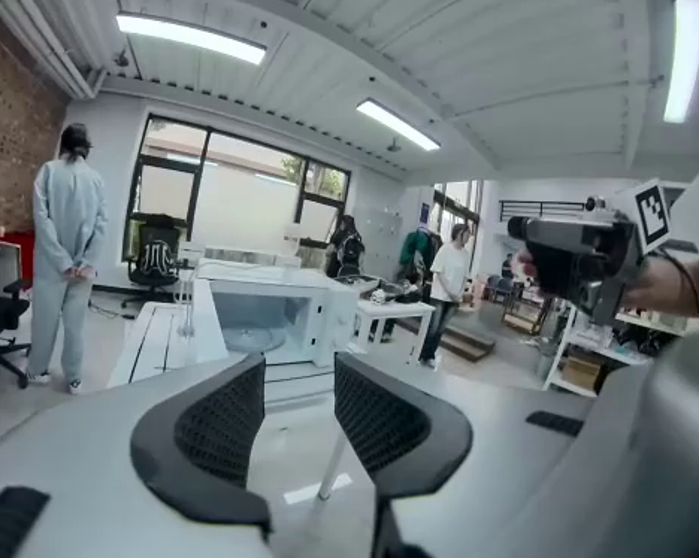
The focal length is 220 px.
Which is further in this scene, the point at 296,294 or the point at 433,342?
the point at 433,342

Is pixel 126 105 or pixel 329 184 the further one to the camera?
pixel 329 184

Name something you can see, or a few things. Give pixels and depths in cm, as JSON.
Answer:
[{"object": "microwave", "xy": [272, 315], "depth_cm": 78.2}]

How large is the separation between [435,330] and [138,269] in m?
3.476

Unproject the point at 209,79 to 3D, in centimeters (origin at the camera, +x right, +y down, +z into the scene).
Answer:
(-159.5, -241.2, 172.9)

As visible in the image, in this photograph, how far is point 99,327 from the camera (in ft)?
4.657

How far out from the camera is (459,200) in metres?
6.488

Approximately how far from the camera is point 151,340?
1.726 ft

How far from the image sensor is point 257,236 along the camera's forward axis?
340.3cm

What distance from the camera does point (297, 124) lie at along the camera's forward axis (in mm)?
2921

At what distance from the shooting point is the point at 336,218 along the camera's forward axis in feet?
13.895

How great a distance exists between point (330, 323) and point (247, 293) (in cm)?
26.0

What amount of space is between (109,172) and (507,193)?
32.347 ft

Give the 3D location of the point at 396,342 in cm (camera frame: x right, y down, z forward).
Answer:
(65.3, 87.2, 314.9)

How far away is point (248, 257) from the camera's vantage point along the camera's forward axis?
339.5 centimetres

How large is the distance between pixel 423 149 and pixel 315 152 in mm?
1822

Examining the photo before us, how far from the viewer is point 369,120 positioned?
267.0 centimetres
